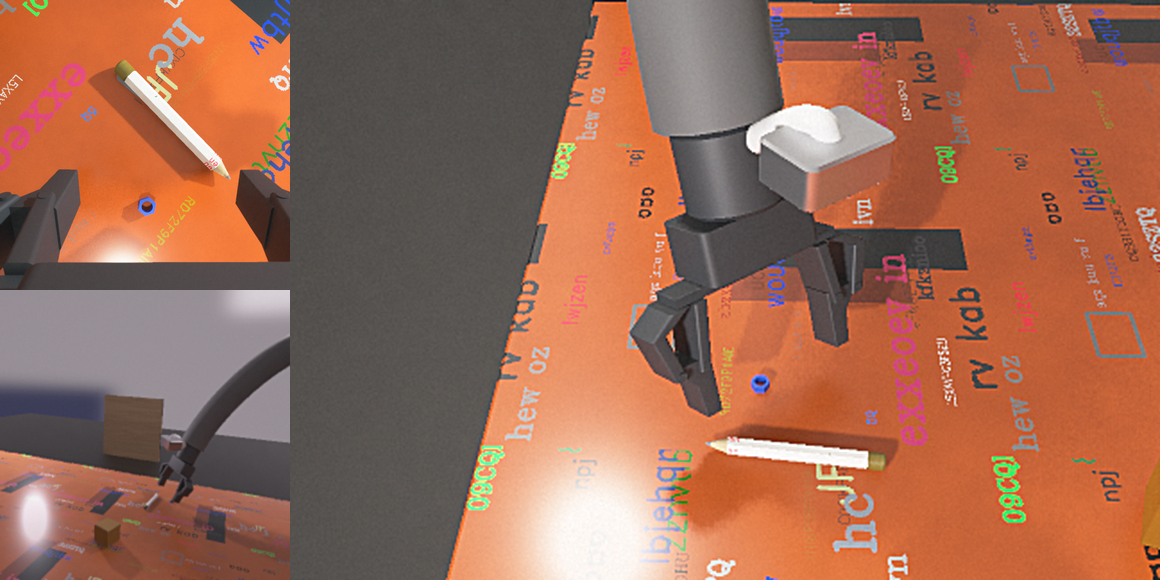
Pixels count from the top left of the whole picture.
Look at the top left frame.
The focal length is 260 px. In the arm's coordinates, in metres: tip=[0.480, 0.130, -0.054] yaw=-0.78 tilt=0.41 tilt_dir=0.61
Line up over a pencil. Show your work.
Pencil: pixel (170, 118)
Going straight down, the gripper lands at: (152, 183)
Offset right in the picture ≈ 0.009 m
Offset up in the picture ≈ 0.039 m
Picture right, in the arm's axes = (cos(yaw), sin(yaw)) = (cos(-0.78), sin(-0.78)) = (0.711, -0.703)
Picture up, in the arm's axes = (-sin(yaw), cos(yaw)) = (0.703, 0.711)
Move = offset right · picture right + offset up · picture up = 0.009 · (0.711, -0.703) + 0.039 · (0.703, 0.711) = (0.034, 0.021) m
Goal = tip + move = (0.480, 0.130) + (0.034, 0.021) = (0.514, 0.151) m
Distance to move = √(0.034² + 0.021²) = 0.040 m
Lined up already (within 0.02 m)? 0.040 ≥ 0.02, so no
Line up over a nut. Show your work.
Nut: pixel (150, 211)
Going straight down, the gripper lands at: (152, 183)
Offset right in the picture ≈ -0.002 m
Offset up in the picture ≈ -0.016 m
Picture right, in the arm's axes = (cos(yaw), sin(yaw)) = (cos(-0.78), sin(-0.78)) = (0.711, -0.703)
Picture up, in the arm's axes = (-sin(yaw), cos(yaw)) = (0.703, 0.711)
Move = offset right · picture right + offset up · picture up = -0.002 · (0.711, -0.703) + (-0.016) · (0.703, 0.711) = (-0.013, -0.010) m
Goal = tip + move = (0.480, 0.130) + (-0.013, -0.010) = (0.467, 0.120) m
Distance to move = √((-0.013)² + (-0.010)²) = 0.016 m
Lined up already (within 0.02 m)? 0.016 < 0.02, so yes
